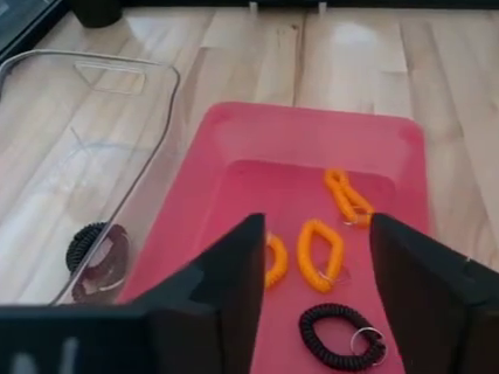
How far does the hand need to go straight ahead to be even with the black spring keychain at 335,336? Measure in inches. Round it. -> Roughly 5 inches.
How far does the hand need to go straight ahead to be even with the red tray at 394,142? Measure in inches. Round it. -> Roughly 10 inches.
how far left right up down to get on the black spring keychain at 335,336
Measure in inches. Round it. -> You'd go 1 inch right and 6 inches down.
